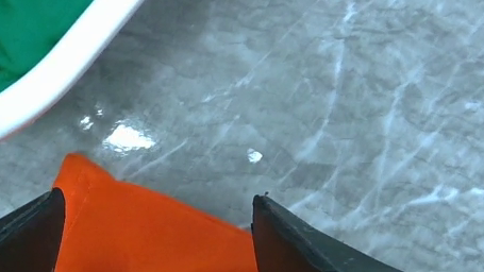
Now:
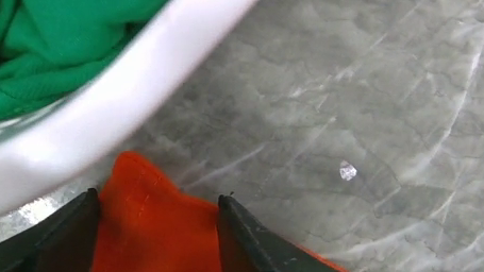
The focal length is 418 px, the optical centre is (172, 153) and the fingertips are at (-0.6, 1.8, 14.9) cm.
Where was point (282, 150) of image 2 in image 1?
[201, 143]
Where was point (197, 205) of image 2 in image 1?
[139, 190]
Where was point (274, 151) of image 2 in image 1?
[195, 144]
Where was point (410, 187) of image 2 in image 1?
[304, 165]
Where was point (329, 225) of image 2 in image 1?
[245, 200]
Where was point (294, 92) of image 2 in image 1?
[205, 98]
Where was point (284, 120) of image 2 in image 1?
[200, 120]
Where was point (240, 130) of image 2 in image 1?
[167, 129]
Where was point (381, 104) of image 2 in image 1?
[273, 103]
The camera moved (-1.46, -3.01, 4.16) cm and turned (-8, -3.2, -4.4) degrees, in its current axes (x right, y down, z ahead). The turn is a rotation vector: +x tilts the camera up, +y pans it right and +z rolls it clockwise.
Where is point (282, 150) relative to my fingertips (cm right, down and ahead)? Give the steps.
In image 1: (201, 143)
Lens distortion: small
Without the rotation = (201, 143) rotated by (8, 3.2, 4.4) degrees = (228, 87)
Shift in y = 87 - 150 = -63 px
Pixels from centre = 87 - 153 = -66 px
Depth = (focal length × move down - pixels from centre × move ahead) / shift = (418 × (-3.01) - (-66) × 4.16) / (-63) = (-1258.18 - (-274.56)) / (-63) = -983.62 / (-63) = 15.6 cm
Right of the camera = (x - centre x) × depth / focal length = (282 - 172) × 15.6 / 418 = 4.1 cm
Down from the camera = (y - centre y) × depth / focal length = (150 - 153) × 15.6 / 418 = -0.1 cm
From the fingertips = (right, down, depth) - fingertips = (4.1, -0.1, 15.6) - (-0.6, 1.8, 14.9) = (4.7, -1.9, 0.7) cm
Is that point where the fingertips would close? no
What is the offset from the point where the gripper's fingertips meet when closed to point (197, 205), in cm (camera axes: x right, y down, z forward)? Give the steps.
In image 1: (139, 190)
Lens distortion: small
Without the rotation = (139, 190) rotated by (8, 3.2, 4.4) degrees = (162, 130)
Shift in y = 130 - 205 = -75 px
Pixels from centre = 130 - 153 = -23 px
Depth = (focal length × move down - pixels from centre × move ahead) / shift = (418 × (-3.01) - (-23) × 4.16) / (-75) = (-1258.18 - (-95.68)) / (-75) = -1162.5 / (-75) = 15.5 cm
Right of the camera = (x - centre x) × depth / focal length = (197 - 172) × 15.5 / 418 = 0.9 cm
Down from the camera = (y - centre y) × depth / focal length = (205 - 153) × 15.5 / 418 = 1.9 cm
From the fingertips = (right, down, depth) - fingertips = (0.9, 1.9, 15.5) - (-0.6, 1.8, 14.9) = (1.5, 0.1, 0.6) cm
Is that point where the fingertips would close? yes
